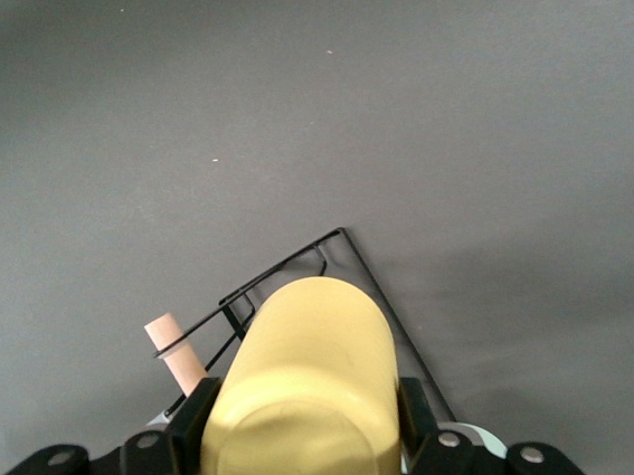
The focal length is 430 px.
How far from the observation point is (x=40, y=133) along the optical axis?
1.357 feet

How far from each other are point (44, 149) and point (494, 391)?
1.520 feet

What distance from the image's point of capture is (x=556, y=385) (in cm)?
34.1

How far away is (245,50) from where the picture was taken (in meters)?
0.359

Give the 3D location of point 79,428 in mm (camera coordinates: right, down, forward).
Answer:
(-252, 204, 457)

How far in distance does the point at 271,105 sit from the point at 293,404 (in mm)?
289

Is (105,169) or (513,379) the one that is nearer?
(513,379)

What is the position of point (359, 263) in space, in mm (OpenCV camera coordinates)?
(36, 22, 363)

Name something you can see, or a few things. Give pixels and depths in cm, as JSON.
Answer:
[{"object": "yellow cup", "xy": [304, 389], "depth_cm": 12.0}]

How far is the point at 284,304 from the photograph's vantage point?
177 mm

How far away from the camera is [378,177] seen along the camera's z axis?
35.0cm

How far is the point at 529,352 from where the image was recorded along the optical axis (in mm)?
343

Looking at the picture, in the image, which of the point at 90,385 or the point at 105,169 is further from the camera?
the point at 90,385

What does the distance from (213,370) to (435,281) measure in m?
0.224

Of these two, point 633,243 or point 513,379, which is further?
point 513,379

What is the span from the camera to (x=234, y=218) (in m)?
0.383

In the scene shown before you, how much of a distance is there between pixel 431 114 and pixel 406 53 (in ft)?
0.164

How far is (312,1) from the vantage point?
1.118ft
